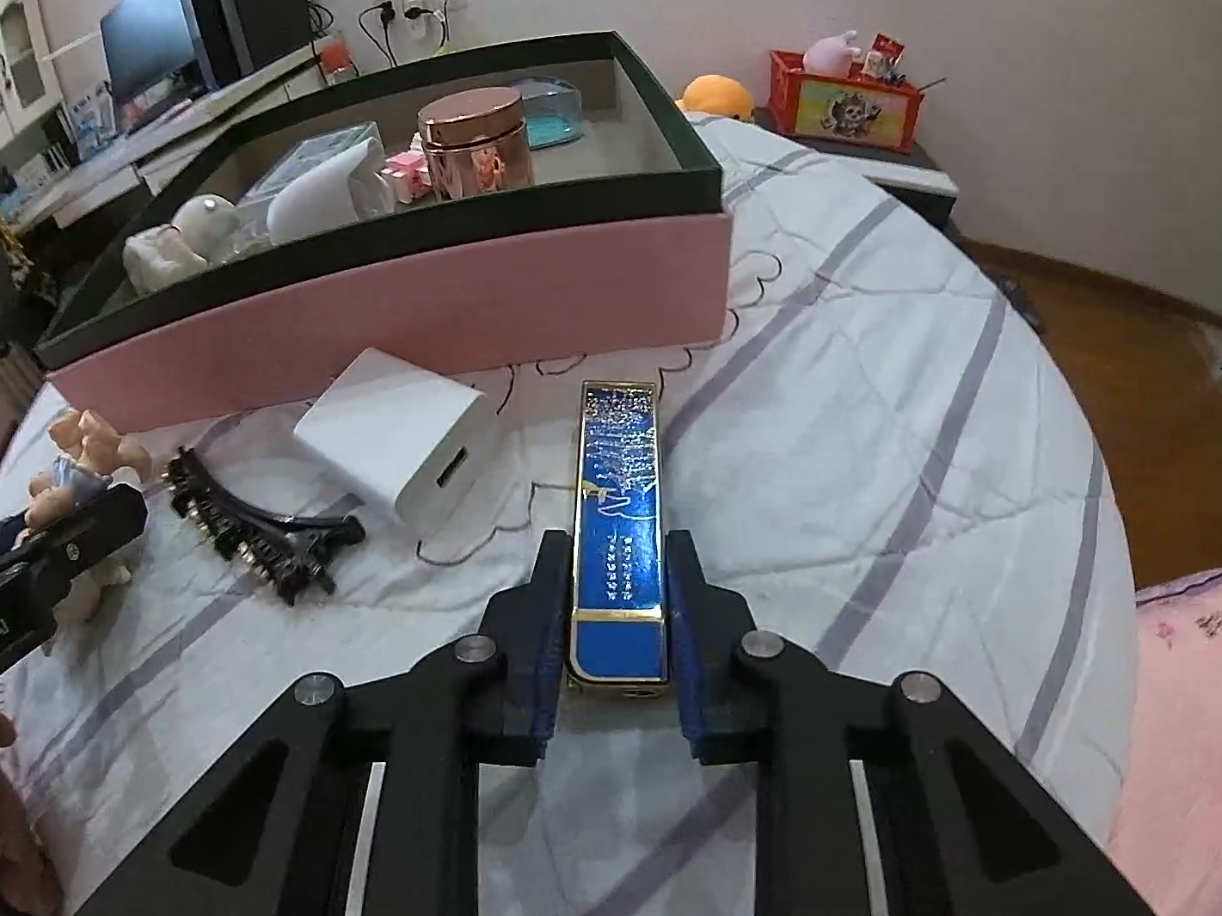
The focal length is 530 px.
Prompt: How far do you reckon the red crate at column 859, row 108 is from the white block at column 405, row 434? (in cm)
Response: ~119.6 cm

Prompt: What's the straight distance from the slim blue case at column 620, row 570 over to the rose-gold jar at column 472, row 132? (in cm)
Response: ~17.2 cm

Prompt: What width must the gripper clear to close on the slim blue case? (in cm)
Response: ~1.8 cm

